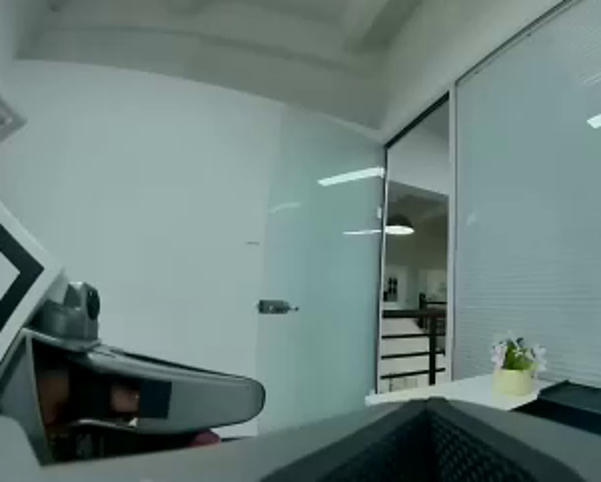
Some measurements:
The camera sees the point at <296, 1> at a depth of 2248 mm.
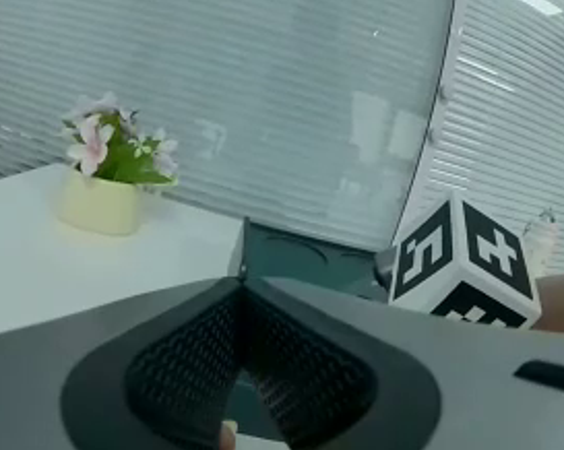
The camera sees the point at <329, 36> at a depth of 557 mm.
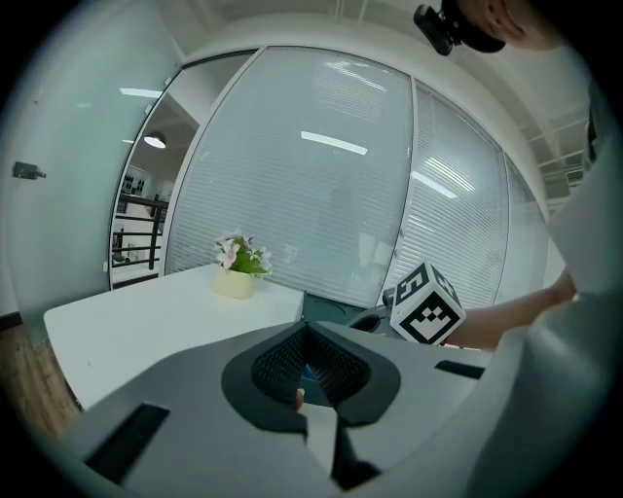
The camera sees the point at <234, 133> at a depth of 589 mm.
